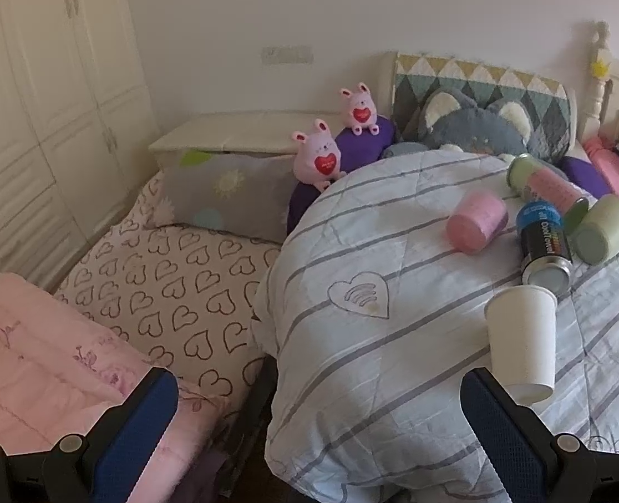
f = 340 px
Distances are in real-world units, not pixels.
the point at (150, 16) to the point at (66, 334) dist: 1721 millimeters.
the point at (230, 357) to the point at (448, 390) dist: 647 millimeters.
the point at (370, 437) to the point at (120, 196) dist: 1969 millimeters.
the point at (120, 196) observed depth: 1774 millimeters.
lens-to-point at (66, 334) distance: 652 millimeters.
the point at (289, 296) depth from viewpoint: 378 millimeters.
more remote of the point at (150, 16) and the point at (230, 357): The point at (150, 16).
